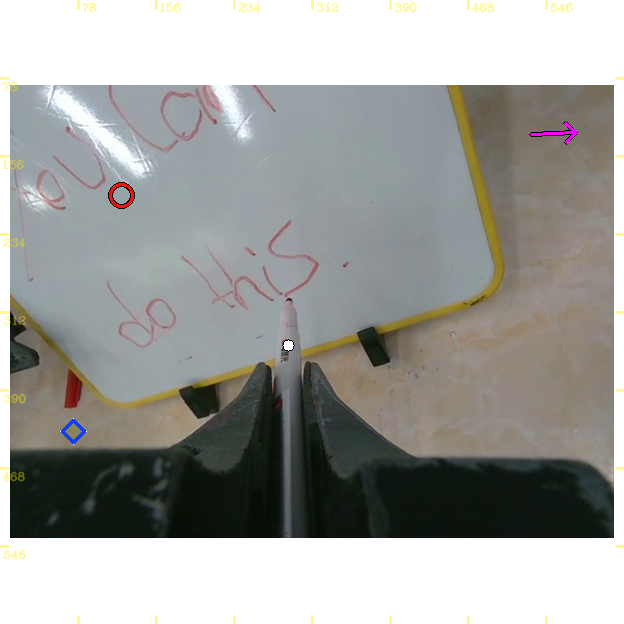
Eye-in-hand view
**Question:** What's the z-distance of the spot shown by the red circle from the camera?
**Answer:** 0.259 m.

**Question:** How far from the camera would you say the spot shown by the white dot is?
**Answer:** 0.155 m.

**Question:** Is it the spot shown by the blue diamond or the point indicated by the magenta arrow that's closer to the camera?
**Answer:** The point indicated by the magenta arrow.

